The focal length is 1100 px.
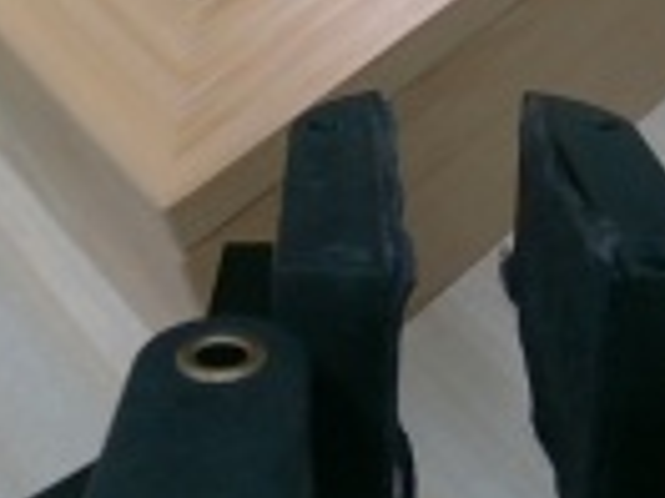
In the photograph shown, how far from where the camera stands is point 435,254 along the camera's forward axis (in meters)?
0.201

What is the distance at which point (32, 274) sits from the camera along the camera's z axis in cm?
22.7

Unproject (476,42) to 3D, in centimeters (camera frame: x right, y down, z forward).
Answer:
(2.1, -3.0, 15.7)

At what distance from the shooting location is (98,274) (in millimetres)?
226

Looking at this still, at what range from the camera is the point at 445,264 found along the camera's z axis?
0.209 meters

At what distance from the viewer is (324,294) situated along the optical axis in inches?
2.96

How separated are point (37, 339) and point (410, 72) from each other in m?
0.107

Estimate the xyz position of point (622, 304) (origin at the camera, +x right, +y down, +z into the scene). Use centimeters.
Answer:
(1.9, 0.4, 7.4)

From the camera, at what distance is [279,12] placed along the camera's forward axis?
14.3 centimetres

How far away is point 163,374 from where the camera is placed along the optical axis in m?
0.070

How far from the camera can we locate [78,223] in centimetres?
20.5

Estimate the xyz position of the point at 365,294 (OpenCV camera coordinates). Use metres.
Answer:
(0.002, 0.003, 0.075)

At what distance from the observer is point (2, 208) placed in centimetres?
23.6
